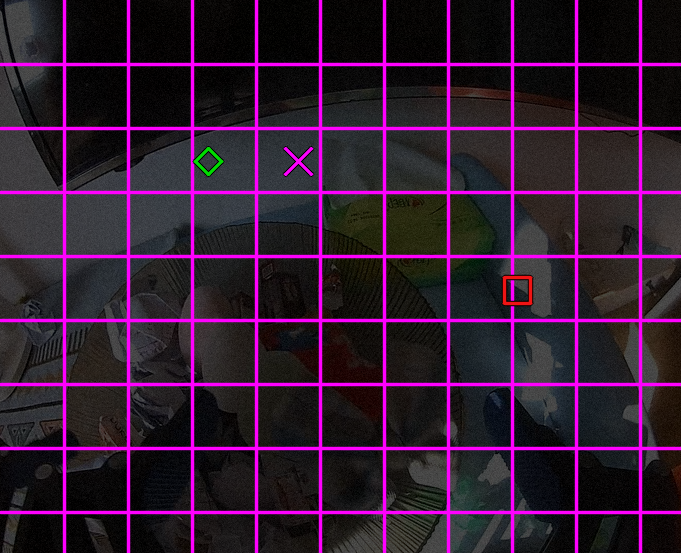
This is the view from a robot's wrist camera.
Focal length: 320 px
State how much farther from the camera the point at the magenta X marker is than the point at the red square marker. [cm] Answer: Roughly 9.1 cm
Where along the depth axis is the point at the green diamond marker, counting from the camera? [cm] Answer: Roughly 30.8 cm
